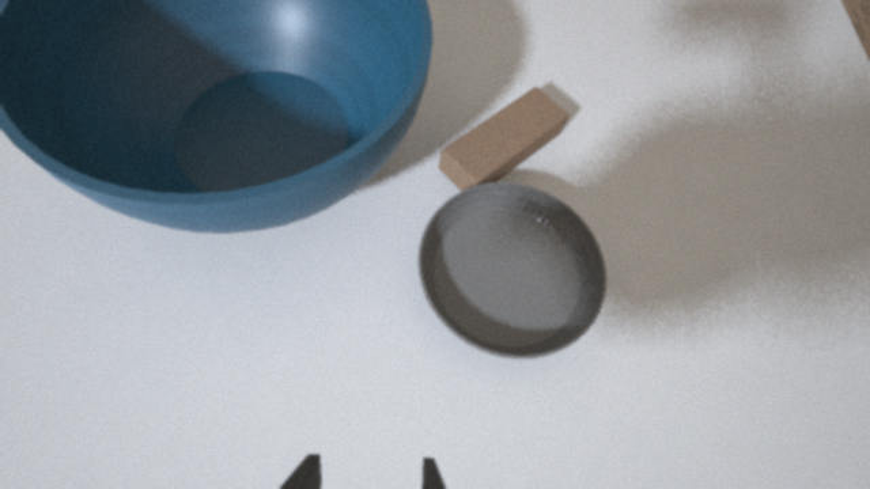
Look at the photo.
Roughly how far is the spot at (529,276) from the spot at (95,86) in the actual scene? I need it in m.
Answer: approximately 0.21 m
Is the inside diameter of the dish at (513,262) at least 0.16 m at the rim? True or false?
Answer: false
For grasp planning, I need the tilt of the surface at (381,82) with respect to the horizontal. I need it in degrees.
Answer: approximately 53 degrees
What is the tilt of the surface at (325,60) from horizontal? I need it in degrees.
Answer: approximately 43 degrees
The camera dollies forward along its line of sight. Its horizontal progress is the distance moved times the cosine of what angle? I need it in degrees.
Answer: approximately 64 degrees
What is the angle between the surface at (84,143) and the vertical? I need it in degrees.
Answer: approximately 28 degrees
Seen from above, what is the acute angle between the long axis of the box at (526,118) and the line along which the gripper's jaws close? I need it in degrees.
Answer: approximately 43 degrees
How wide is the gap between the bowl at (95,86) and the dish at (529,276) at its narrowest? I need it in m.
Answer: approximately 0.03 m
